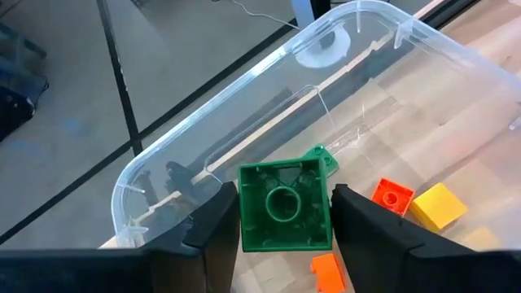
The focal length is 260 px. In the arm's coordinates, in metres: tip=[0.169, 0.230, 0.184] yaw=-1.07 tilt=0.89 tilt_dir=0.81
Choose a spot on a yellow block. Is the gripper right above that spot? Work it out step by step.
Yellow block: at (437, 204)
Spot straight below the gripper: (287, 194)
Gap right in the image ~ 0.090 m
Gap up in the image ~ 0.028 m, ignoring height (the point only appears below the landing spot because of the viewpoint)
Image right, in the arm's axes = (cos(yaw), sin(yaw)) = (cos(-1.07), sin(-1.07)) = (0.480, -0.877)
Image up, in the arm's axes = (-sin(yaw), cos(yaw)) = (0.877, 0.480)
Move = gap right * image right + gap up * image up = 0.090 * (0.480, -0.877) + 0.028 * (0.877, 0.480) = (0.068, -0.065) m
New position = tip + move = (0.169, 0.230) + (0.068, -0.065) = (0.237, 0.165) m
Length of the move = sqrt(0.068**2 + (-0.065)**2) = 0.094 m
Lined up (within 0.02 m)? 0.094 >= 0.02, so no
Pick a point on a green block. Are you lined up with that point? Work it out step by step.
Green block: at (284, 206)
Spot straight below the gripper: (287, 194)
Gap right in the image ~ 0.001 m
Gap up in the image ~ -0.006 m
Image right, in the arm's axes = (cos(yaw), sin(yaw)) = (cos(-1.07), sin(-1.07)) = (0.480, -0.877)
Image up, in the arm's axes = (-sin(yaw), cos(yaw)) = (0.877, 0.480)
Move = gap right * image right + gap up * image up = 0.001 * (0.480, -0.877) + (-0.006) * (0.877, 0.480) = (-0.005, -0.004) m
New position = tip + move = (0.169, 0.230) + (-0.005, -0.004) = (0.164, 0.226) m
Length of the move = sqrt((-0.005)**2 + (-0.004)**2) = 0.006 m
Lined up (within 0.02 m)? 0.006 < 0.02, so yes
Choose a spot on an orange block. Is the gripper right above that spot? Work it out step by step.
Orange block: at (391, 196)
Spot straight below the gripper: (287, 194)
Gap right in the image ~ 0.056 m
Gap up in the image ~ 0.041 m
Image right, in the arm's axes = (cos(yaw), sin(yaw)) = (cos(-1.07), sin(-1.07)) = (0.480, -0.877)
Image up, in the arm's axes = (-sin(yaw), cos(yaw)) = (0.877, 0.480)
Move = gap right * image right + gap up * image up = 0.056 * (0.480, -0.877) + 0.041 * (0.877, 0.480) = (0.063, -0.029) m
New position = tip + move = (0.169, 0.230) + (0.063, -0.029) = (0.232, 0.201) m
Length of the move = sqrt(0.063**2 + (-0.029)**2) = 0.069 m
Lined up (within 0.02 m)? 0.069 >= 0.02, so no
